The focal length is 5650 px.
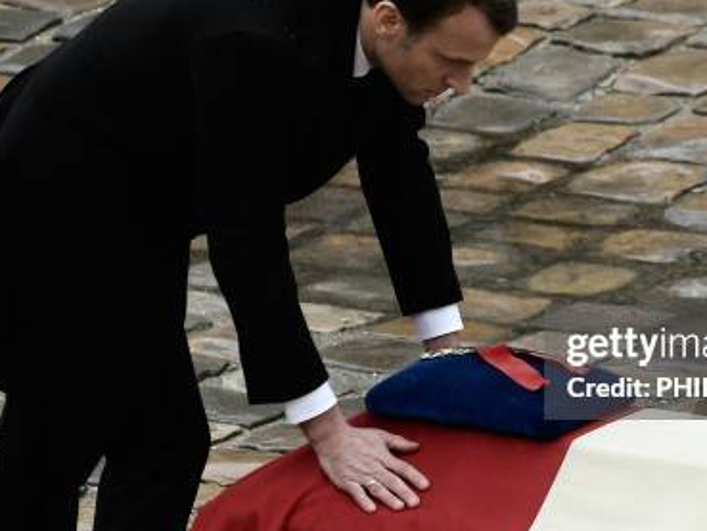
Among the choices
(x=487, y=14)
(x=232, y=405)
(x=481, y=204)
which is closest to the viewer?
(x=487, y=14)

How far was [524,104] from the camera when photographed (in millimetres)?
14892

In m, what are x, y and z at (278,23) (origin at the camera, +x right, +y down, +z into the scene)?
(-0.11, -0.35, 8.16)

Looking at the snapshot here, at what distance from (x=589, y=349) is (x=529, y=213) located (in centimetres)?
424

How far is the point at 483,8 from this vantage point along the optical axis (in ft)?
26.1

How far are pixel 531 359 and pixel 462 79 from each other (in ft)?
1.52

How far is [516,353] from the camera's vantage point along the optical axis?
840cm

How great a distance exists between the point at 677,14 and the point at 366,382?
4134 millimetres

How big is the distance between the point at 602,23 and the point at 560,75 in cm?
60

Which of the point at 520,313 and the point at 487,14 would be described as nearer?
the point at 487,14

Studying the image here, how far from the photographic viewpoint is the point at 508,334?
12.2 metres

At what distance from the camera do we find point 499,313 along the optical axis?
12.5 m

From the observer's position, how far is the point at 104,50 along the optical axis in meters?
8.56

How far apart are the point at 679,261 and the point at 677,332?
2.97 feet

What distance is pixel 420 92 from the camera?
27.2ft

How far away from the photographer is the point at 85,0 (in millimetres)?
16258

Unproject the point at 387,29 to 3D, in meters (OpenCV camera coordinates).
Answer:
(0.05, -0.34, 8.08)

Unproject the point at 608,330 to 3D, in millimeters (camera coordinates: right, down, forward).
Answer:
(546, 140, 12103)

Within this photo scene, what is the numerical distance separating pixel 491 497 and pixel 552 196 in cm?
597

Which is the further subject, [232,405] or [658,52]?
[658,52]

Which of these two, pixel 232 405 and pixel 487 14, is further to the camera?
pixel 232 405

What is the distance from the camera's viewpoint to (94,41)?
8626 mm

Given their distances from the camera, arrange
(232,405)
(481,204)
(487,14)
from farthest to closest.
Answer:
(481,204), (232,405), (487,14)
